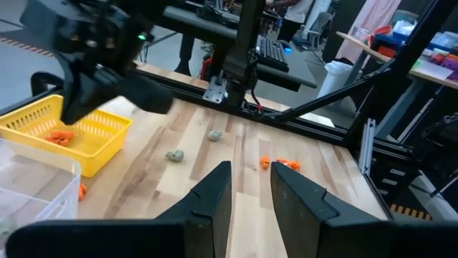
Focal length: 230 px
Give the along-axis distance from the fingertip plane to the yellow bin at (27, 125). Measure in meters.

~0.248 m

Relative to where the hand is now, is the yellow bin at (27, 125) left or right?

Left

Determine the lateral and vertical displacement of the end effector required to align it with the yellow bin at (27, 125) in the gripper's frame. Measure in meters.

Left 0.335 m; down 0.060 m

